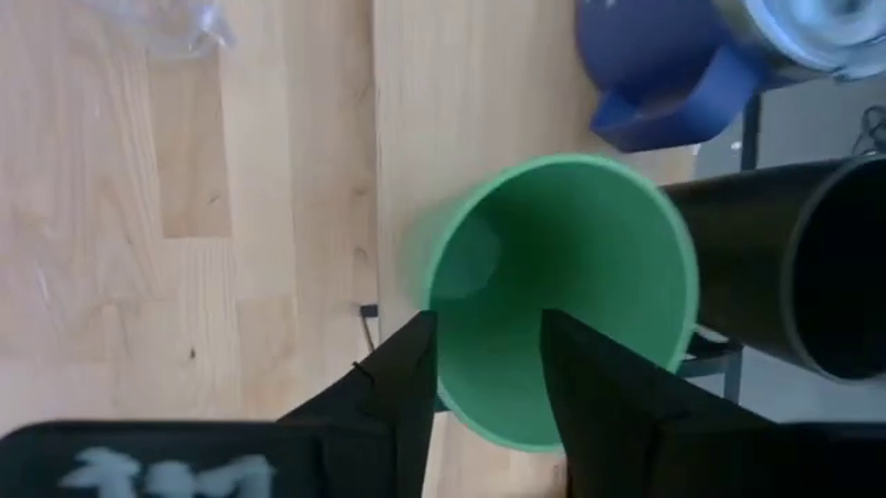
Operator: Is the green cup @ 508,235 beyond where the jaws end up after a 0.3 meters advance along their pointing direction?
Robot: Nope
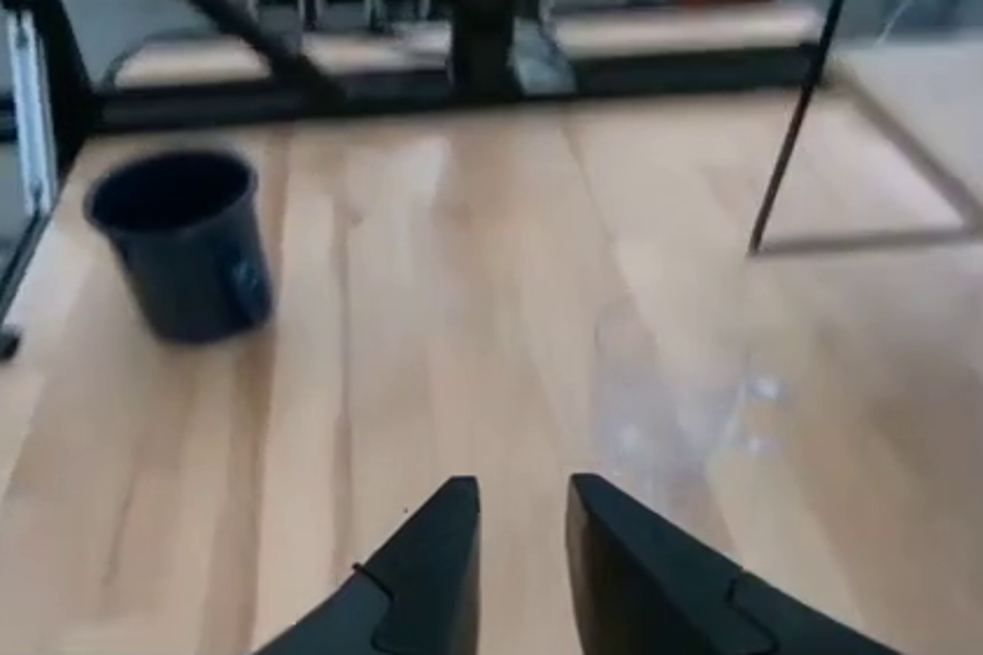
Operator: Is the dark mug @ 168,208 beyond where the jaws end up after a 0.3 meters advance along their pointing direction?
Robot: Yep
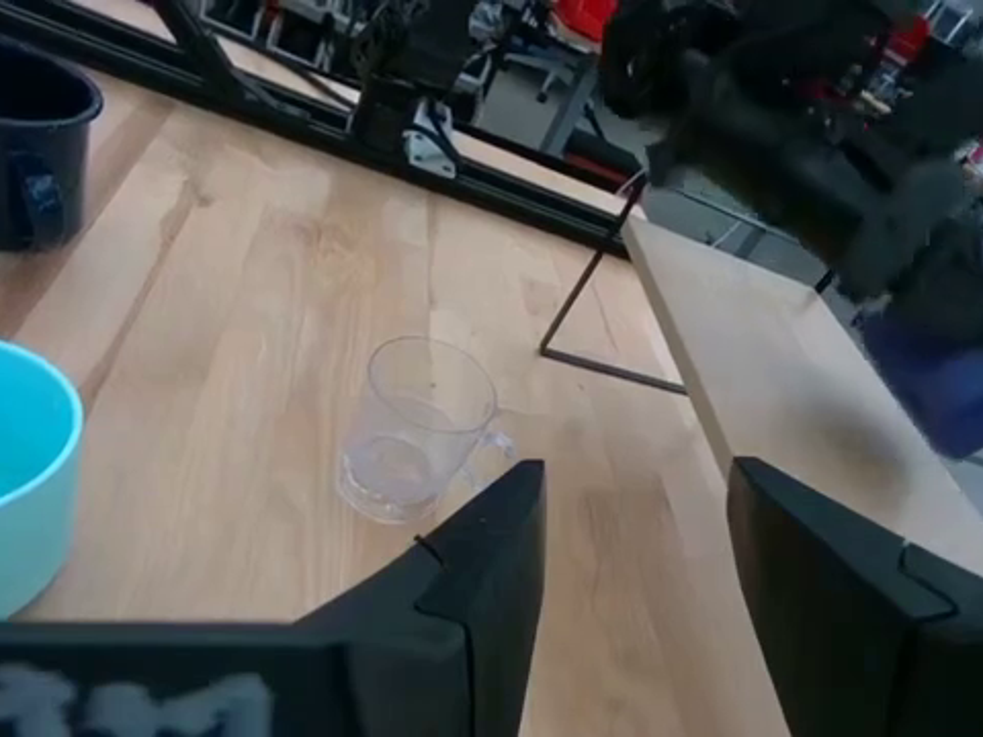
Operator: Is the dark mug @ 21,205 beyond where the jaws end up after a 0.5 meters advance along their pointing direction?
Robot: Nope
